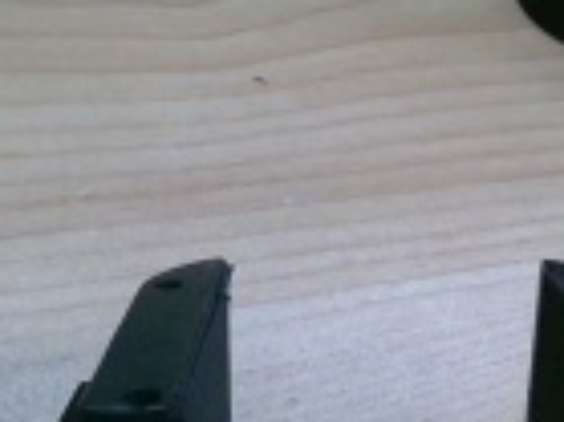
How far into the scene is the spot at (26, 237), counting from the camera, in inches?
5.7

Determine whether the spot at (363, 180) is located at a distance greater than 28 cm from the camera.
no

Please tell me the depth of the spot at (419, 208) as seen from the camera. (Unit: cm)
17.3

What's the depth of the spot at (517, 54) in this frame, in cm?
21.2

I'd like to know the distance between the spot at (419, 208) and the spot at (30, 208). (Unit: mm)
73

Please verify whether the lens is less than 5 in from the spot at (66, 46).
no

